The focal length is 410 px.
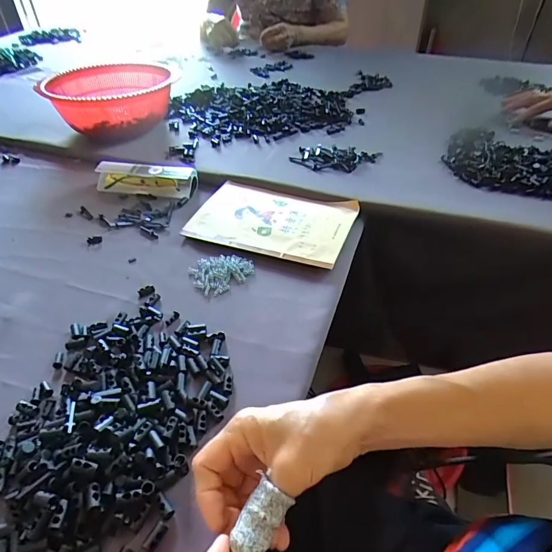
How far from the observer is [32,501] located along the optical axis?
0.927ft

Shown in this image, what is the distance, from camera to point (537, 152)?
2.199ft

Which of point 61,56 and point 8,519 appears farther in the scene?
point 61,56

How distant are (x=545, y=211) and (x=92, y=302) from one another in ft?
1.943

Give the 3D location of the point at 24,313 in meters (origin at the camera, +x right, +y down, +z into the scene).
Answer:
(-0.277, 0.041, 0.445)

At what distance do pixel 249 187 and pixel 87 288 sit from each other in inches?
10.76

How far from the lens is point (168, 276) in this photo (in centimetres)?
49.0

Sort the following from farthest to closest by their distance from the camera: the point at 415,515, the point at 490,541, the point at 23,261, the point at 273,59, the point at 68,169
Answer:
the point at 273,59
the point at 68,169
the point at 23,261
the point at 415,515
the point at 490,541

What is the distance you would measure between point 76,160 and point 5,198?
144mm

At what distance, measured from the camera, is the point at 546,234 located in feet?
1.714

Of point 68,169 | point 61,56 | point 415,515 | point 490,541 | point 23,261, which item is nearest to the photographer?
point 490,541

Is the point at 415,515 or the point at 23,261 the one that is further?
the point at 23,261

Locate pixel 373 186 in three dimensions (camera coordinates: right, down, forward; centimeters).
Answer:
(15.9, -14.6, 66.3)

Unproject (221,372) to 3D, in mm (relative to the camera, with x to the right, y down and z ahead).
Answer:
(-50, 89, 375)

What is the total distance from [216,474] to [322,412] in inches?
3.09

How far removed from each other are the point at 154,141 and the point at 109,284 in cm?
36.6

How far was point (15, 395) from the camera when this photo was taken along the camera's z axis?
1.203 feet

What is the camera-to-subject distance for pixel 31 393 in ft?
1.202

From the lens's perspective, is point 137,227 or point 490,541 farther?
point 137,227

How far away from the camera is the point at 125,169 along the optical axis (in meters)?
0.639

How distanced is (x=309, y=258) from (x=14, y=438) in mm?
339

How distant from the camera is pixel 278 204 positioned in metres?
0.583

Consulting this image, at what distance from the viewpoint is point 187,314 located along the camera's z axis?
43.1cm
